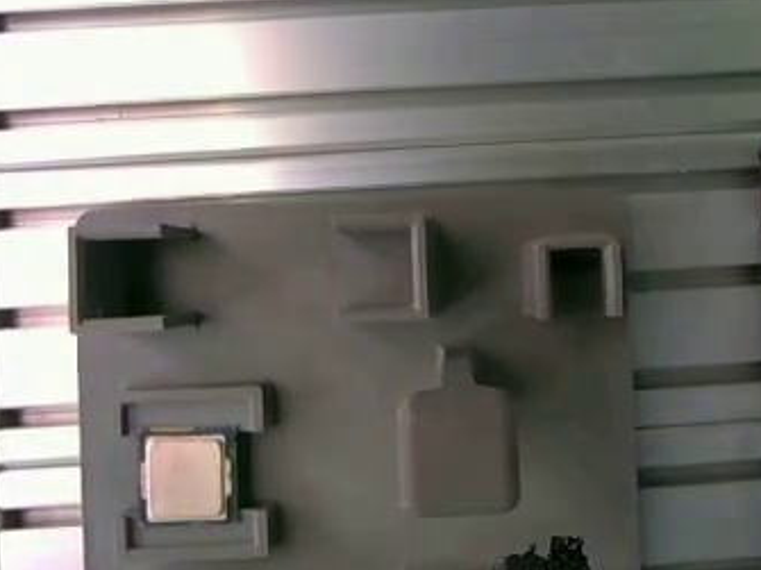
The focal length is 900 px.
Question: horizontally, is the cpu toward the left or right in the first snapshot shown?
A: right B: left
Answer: B

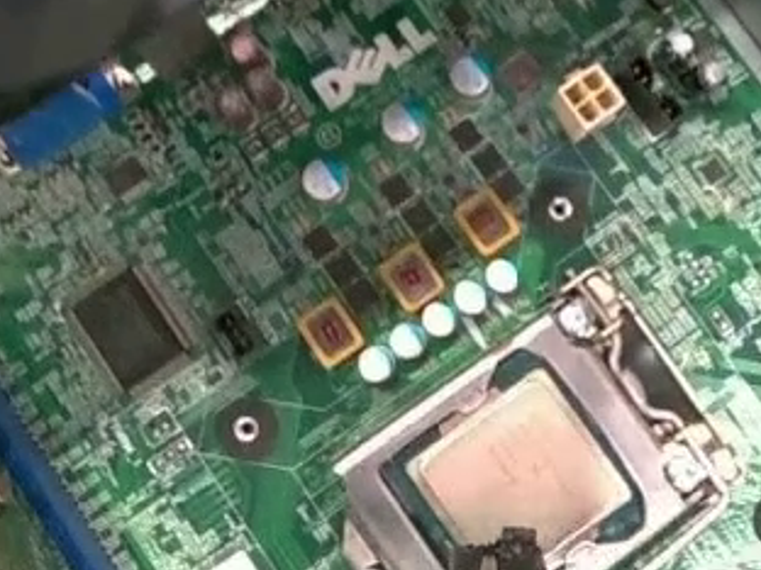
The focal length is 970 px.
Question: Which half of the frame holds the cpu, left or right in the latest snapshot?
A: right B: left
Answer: A

